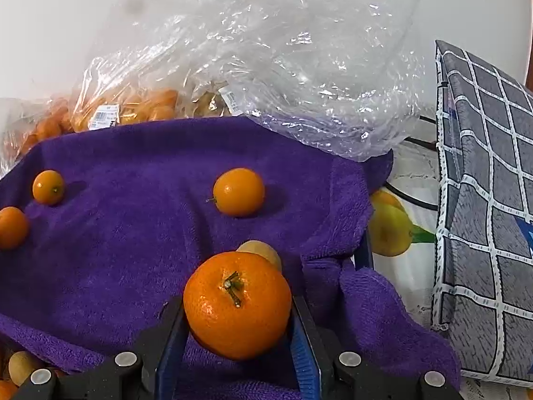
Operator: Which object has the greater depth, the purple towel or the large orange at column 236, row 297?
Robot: The purple towel
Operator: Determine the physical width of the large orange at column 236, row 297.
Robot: Approx. 4.1 centimetres
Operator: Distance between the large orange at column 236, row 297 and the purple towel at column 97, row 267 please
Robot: Approx. 12.2 centimetres
